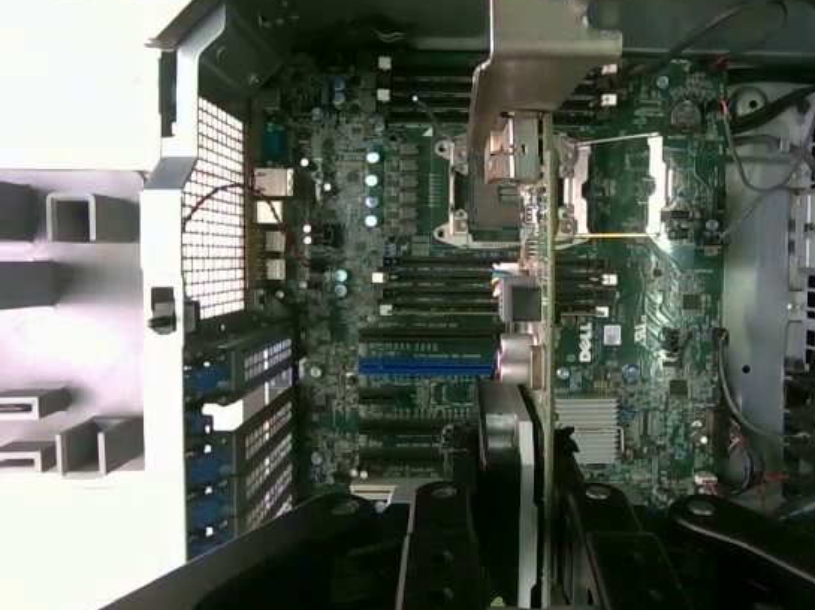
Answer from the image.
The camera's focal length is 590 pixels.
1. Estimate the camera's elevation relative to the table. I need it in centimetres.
40.7 centimetres
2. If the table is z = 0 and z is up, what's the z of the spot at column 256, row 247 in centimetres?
3.8 centimetres
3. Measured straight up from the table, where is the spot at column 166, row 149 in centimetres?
15.2 centimetres
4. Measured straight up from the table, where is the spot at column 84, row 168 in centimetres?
0.0 centimetres
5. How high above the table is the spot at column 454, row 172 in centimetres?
1.9 centimetres
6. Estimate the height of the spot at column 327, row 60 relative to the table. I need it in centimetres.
1.6 centimetres
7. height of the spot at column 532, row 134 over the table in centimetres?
27.3 centimetres
